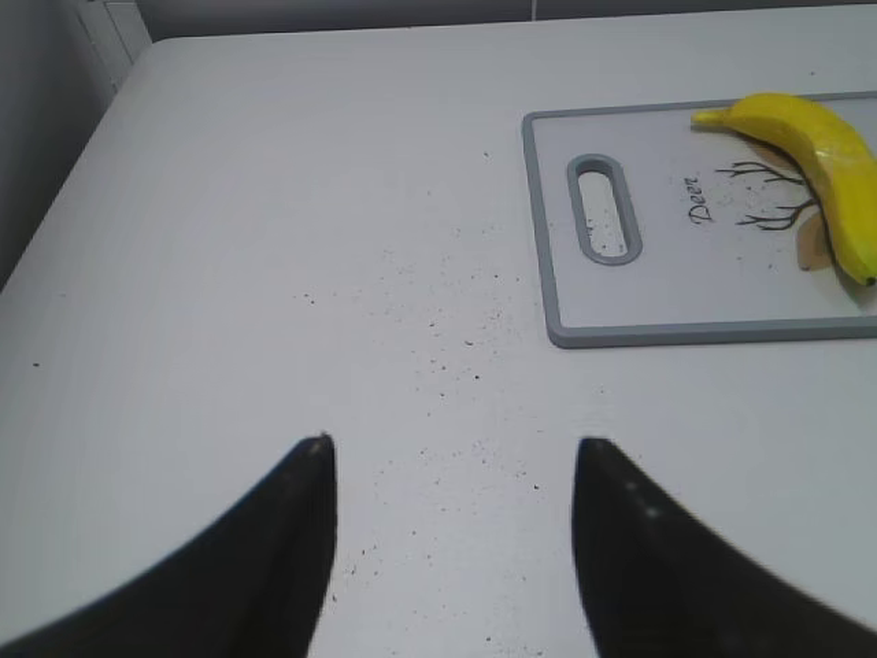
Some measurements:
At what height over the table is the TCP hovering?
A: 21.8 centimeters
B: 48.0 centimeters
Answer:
A
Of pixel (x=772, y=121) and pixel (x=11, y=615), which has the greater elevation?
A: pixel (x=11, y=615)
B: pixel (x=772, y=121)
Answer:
B
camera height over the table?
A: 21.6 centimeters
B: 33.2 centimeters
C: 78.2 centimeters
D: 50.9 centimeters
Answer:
B
